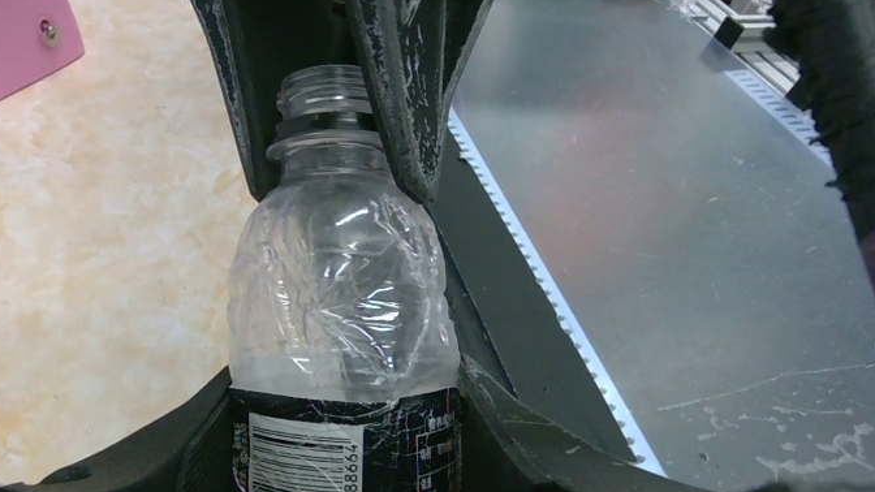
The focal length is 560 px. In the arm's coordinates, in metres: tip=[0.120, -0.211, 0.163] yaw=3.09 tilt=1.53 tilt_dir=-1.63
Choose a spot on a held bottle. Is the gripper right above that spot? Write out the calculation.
Held bottle: pixel (340, 284)
Going straight down, the gripper lands at: (354, 369)
Gap right in the image: about -0.006 m
Gap up in the image: about -0.007 m, after correcting for the viewing angle (in raw pixels, the point is above the landing spot)
Image right, in the arm's axes = (cos(yaw), sin(yaw)) = (cos(3.09), sin(3.09)) = (-0.999, 0.052)
Image up, in the arm's axes = (-sin(yaw), cos(yaw)) = (-0.052, -0.999)
Move = gap right * image right + gap up * image up = -0.006 * (-0.999, 0.052) + (-0.007) * (-0.052, -0.999) = (0.006, 0.007) m
New position = tip + move = (0.120, -0.211) + (0.006, 0.007) = (0.126, -0.204) m
Distance to move = sqrt(0.006^2 + 0.007^2) = 0.009 m
Lined up (within 0.02 m)? 0.009 < 0.02, so yes
